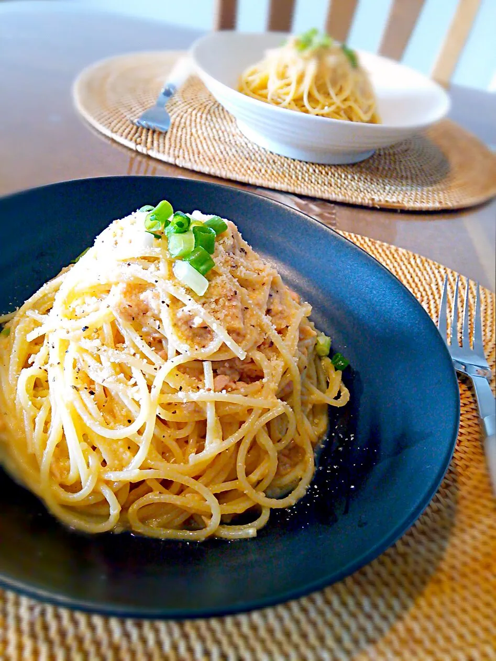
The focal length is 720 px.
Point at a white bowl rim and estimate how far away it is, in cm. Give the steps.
Pixel: (319, 117)
Opposite edges: (194, 62), (445, 115)
Size in the image = √((445 − 194)² + (115 − 62)²) = 257 px
True size ≈ 21.0 cm
Distance = focal length × true size ÷ size in the image = 720 × 21.0 ÷ 257 = 58.8 cm
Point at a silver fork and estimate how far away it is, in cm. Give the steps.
Pixel: (165, 95)
Opposite edges: (149, 129), (188, 56)
Size in the image = √((188 − 149)² + (129 − 56)²) = 83 px
True size ≈ 7.6 cm
Distance = focal length × true size ÷ size in the image = 720 × 7.6 ÷ 83 = 65.9 cm
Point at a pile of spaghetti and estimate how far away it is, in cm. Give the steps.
Pixel: (313, 80)
Opposite edges: (249, 67), (374, 94)
Size in the image = √((374 − 249)² + (94 − 67)²) = 128 px
True size ≈ 12.1 cm
Distance = focal length × true size ÷ size in the image = 720 × 12.1 ÷ 128 = 68.1 cm
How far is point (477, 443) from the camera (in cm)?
41.8
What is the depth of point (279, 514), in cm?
39.4
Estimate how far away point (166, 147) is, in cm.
60.0
